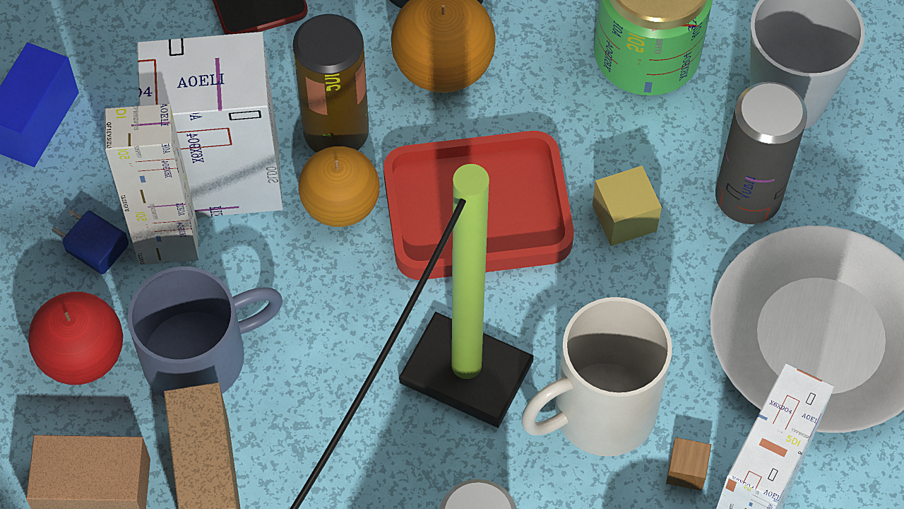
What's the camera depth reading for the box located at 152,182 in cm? Roughly 148cm.
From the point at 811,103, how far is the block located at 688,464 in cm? The distance is about 31cm.
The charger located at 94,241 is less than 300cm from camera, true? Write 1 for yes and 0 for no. 1
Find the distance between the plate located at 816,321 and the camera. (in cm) Estimated at 157cm.
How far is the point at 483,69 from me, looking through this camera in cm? 163cm, roughly.
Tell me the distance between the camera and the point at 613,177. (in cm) Depth: 158cm.
